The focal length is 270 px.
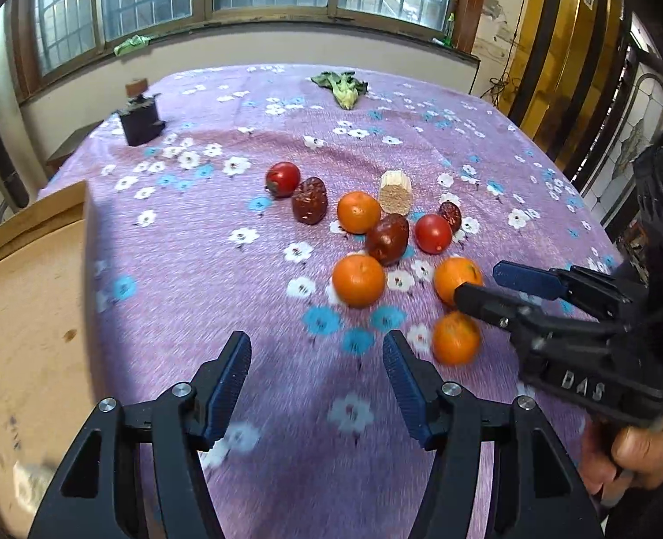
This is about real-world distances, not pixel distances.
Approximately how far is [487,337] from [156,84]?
76.9 cm

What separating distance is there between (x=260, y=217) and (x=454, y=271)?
0.151 m

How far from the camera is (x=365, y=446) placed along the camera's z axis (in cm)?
12.3

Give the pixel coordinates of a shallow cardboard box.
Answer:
(26, 312)

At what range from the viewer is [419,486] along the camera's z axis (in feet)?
0.358

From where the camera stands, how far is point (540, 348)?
7.9cm

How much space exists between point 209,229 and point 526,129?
1.563 meters

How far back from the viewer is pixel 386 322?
16.8 centimetres

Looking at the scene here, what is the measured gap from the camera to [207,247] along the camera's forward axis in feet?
0.613

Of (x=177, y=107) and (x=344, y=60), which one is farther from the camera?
(x=344, y=60)

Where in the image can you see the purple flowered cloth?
(286, 125)

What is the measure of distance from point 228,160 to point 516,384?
0.320 metres

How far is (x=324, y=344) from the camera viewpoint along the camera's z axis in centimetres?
15.5

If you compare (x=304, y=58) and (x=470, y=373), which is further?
(x=304, y=58)

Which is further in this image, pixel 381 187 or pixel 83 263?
pixel 381 187

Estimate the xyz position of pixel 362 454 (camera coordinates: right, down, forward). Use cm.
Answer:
(1.8, 9.8, 12.0)

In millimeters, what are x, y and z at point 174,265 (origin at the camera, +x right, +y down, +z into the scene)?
(-113, -3, 174)

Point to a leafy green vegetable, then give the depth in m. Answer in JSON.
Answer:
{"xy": [342, 89], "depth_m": 0.377}

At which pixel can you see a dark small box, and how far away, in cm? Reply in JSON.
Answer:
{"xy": [140, 124], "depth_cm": 25.2}

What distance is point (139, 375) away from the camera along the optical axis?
125 millimetres

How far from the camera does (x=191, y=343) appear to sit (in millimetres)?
144
